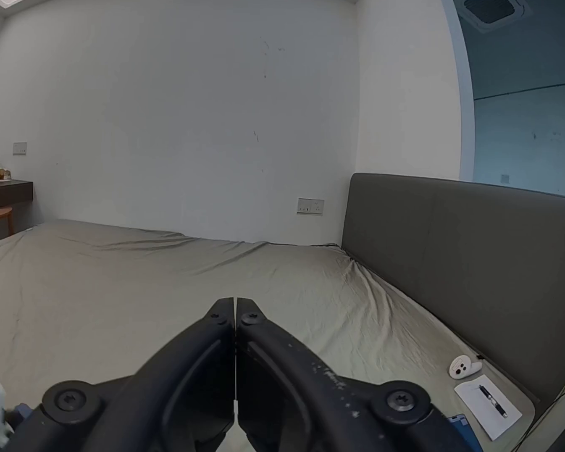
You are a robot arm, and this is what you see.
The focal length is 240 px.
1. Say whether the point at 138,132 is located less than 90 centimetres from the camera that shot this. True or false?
false
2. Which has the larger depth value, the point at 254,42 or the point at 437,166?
The point at 254,42 lies farther out.
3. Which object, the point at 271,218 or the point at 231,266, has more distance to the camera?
My answer is the point at 271,218.
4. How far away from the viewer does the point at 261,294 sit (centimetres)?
88 centimetres.
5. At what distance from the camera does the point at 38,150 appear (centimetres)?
It's about 100 centimetres away.
